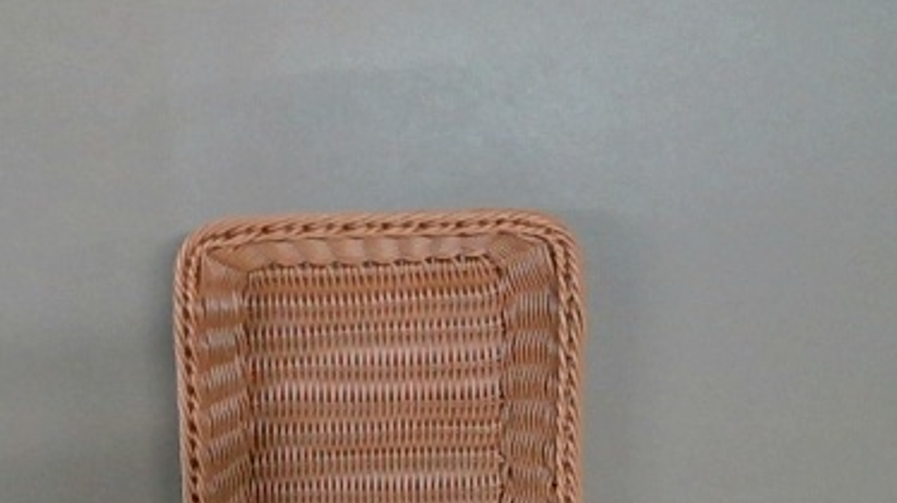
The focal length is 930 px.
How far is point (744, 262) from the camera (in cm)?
61.1
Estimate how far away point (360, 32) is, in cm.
59.5
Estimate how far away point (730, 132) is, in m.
0.602
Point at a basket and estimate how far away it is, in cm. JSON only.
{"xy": [380, 362], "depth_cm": 61.5}
